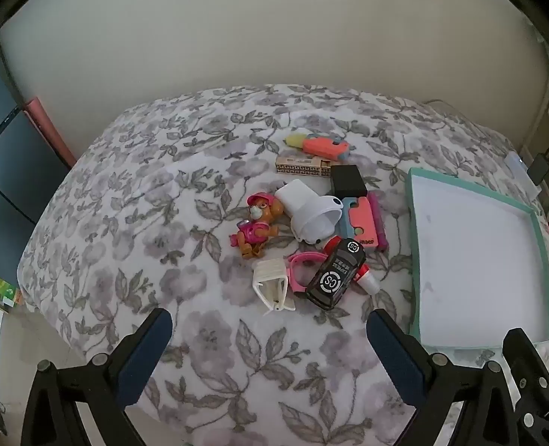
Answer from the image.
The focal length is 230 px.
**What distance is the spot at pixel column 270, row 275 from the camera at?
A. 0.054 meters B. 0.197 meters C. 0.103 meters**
B.

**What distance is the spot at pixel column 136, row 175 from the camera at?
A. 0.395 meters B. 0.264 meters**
A.

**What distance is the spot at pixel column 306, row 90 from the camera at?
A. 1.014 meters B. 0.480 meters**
B.

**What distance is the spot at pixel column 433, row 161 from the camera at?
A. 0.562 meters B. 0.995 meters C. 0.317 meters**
C.

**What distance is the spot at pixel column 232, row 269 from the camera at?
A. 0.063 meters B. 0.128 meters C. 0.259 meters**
C.

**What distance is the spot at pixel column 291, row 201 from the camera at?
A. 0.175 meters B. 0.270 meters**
B.

